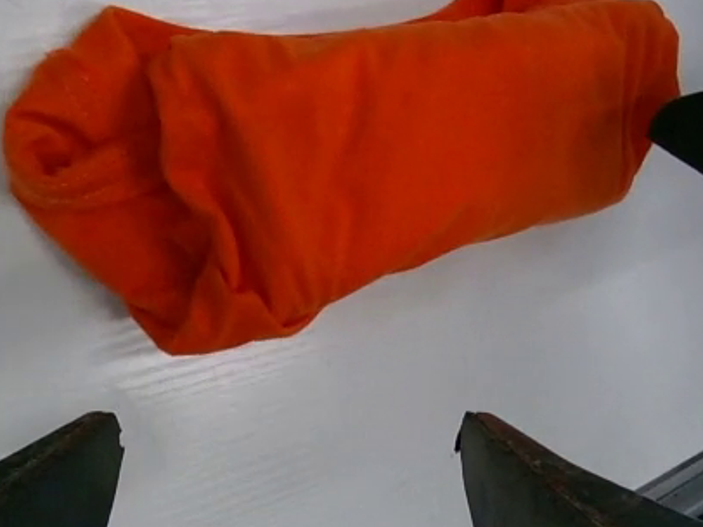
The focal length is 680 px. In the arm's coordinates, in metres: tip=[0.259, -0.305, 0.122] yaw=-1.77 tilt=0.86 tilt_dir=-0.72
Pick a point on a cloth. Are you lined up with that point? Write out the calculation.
Cloth: at (234, 177)
Spot straight below the gripper: (147, 353)
Error right in the picture ≈ 0.017 m
Error up in the picture ≈ 0.058 m
Picture right, in the arm's axes = (cos(yaw), sin(yaw)) = (cos(-1.77), sin(-1.77)) = (-0.198, -0.980)
Picture up, in the arm's axes = (-sin(yaw), cos(yaw)) = (0.980, -0.198)
Move = error right × picture right + error up × picture up = 0.017 × (-0.198, -0.980) + 0.058 × (0.980, -0.198) = (0.053, -0.028) m
Target = tip + move = (0.259, -0.305) + (0.053, -0.028) = (0.312, -0.333) m
Distance to move = √(0.053² + (-0.028)²) = 0.060 m
Lined up (within 0.02 m)? 0.060 ≥ 0.02, so no
